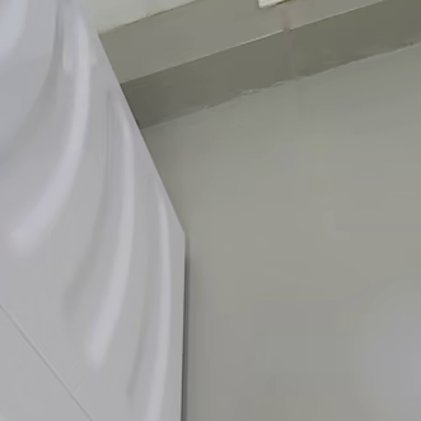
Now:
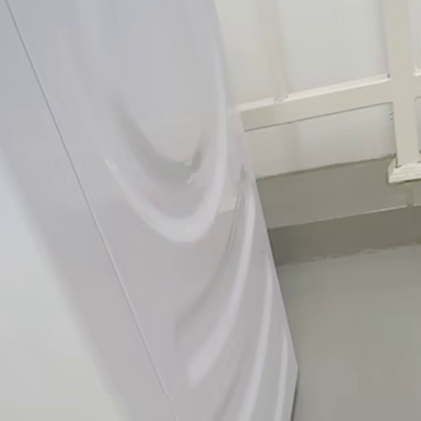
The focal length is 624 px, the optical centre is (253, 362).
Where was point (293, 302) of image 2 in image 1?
[167, 163]
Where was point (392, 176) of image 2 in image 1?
out of view
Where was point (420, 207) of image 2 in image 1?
[298, 30]
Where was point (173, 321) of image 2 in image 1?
out of view
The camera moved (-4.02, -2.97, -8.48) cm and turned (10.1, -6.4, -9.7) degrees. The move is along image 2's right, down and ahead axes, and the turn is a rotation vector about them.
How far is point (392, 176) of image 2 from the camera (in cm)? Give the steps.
In image 1: out of view, so can't triangulate
Depth: about 104.4 cm
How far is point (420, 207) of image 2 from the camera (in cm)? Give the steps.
In image 1: (298, 30)
Lens distortion: small
Corrected for the turn = (298, 30) rotated by (-10.1, 6.4, 9.7) degrees = (407, 172)
Parallax in y = 172 - 207 = -35 px
Pixels from centre = 172 - 362 = -190 px
Depth = (focal length * move down - pixels from centre * move ahead) / parallax = (624 * (-2.97) - (-190) * (-8.48)) / (-35) = (-1853.28 - 1611.2) / (-35) = -3464.48 / (-35) = 99.0 cm
